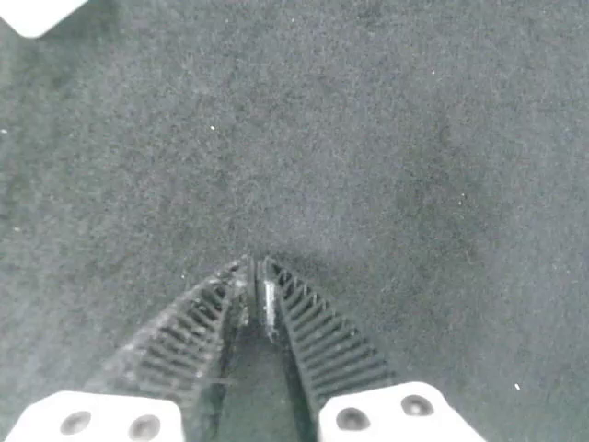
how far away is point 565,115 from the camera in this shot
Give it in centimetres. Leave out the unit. 17.0
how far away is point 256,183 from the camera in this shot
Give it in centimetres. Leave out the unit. 13.5
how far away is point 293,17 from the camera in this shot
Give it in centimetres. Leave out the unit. 13.8
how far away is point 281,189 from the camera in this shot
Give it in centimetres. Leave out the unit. 13.7
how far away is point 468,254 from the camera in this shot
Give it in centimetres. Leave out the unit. 15.7
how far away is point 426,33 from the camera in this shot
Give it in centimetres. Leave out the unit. 15.2
